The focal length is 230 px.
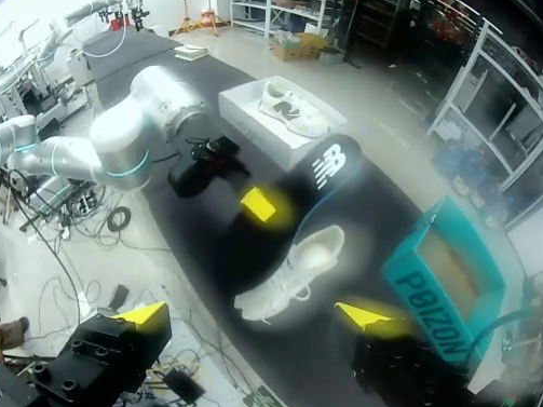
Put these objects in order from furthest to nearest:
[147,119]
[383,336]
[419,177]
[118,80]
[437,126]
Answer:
[437,126], [419,177], [118,80], [147,119], [383,336]

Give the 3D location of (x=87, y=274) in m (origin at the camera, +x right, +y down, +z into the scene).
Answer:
(-1.228, 0.453, 1.107)

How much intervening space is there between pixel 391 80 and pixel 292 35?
1804mm

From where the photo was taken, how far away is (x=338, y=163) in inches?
10.38

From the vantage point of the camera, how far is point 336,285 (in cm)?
52.5

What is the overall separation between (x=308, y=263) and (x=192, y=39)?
4.669 meters

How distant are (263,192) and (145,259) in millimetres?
1275

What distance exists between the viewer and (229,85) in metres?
0.949

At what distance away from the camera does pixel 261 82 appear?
80.9 centimetres

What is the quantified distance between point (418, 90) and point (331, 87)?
6.770ft

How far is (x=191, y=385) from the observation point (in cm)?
79.5

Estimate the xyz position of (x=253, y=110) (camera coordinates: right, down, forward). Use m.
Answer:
(-0.067, -0.364, 0.838)

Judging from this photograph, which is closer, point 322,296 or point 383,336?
point 383,336

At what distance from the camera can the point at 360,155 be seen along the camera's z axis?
259 millimetres

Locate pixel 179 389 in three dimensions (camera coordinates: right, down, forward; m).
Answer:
(-0.436, 0.902, 0.770)

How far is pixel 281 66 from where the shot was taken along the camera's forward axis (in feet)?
8.970

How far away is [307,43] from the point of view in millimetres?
2640

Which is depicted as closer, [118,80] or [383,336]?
[383,336]

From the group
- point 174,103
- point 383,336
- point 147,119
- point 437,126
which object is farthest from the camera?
point 437,126

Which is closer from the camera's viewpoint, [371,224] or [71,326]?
[371,224]

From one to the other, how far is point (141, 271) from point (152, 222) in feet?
1.124

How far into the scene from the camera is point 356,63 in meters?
3.208

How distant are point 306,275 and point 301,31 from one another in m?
3.672
